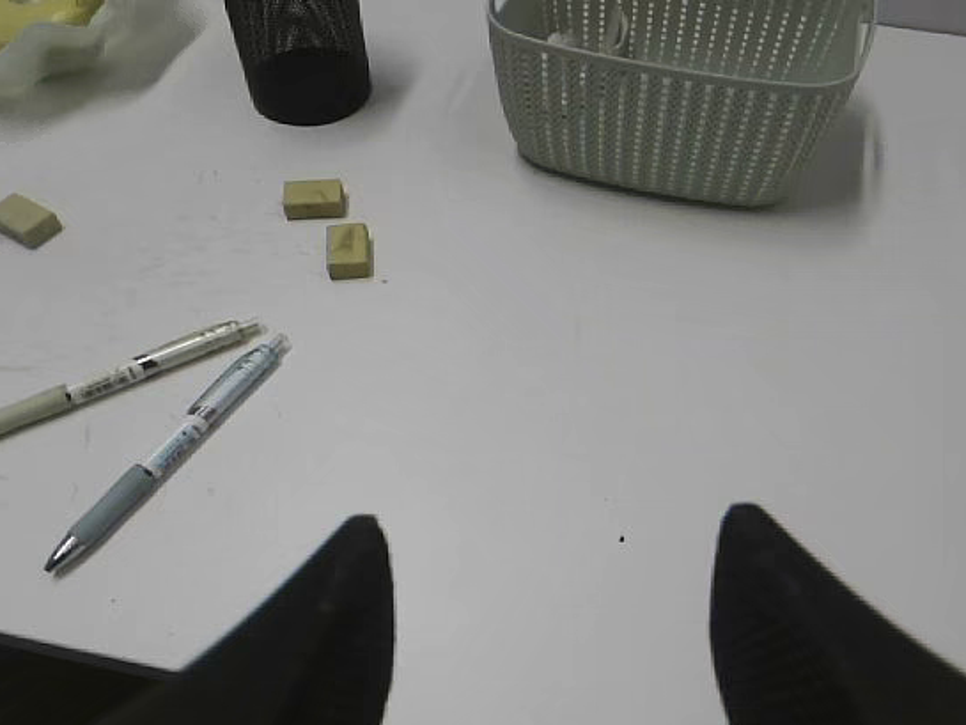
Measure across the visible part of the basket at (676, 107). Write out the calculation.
Real size ≈ 18.7 cm
Opposite edges: (502, 104), (846, 104)
Size in pixels = 846 - 502 = 344 px
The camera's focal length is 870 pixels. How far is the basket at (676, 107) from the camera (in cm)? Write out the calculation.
Distance from the camera = focal length × real size / size in pixels = 870 × 18.7 / 344 = 47.3 cm
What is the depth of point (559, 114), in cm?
48.1
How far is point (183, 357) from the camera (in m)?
0.426
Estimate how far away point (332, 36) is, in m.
0.518
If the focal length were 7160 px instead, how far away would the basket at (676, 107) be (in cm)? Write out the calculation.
Distance from the camera = focal length × real size / size in pixels = 7160 × 18.7 / 344 = 389.2 cm
